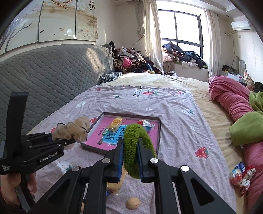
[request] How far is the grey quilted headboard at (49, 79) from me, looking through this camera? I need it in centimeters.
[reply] Estimated at 59.0 centimeters.
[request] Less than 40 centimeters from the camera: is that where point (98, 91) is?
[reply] no
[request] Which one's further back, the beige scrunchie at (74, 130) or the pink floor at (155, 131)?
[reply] The pink floor is further away.
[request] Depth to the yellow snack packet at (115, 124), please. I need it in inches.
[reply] The depth is 17.8 inches.
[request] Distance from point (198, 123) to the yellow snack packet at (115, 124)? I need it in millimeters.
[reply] Approximately 421 millimeters.
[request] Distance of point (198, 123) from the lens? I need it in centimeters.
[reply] Roughly 44.0 centimeters.
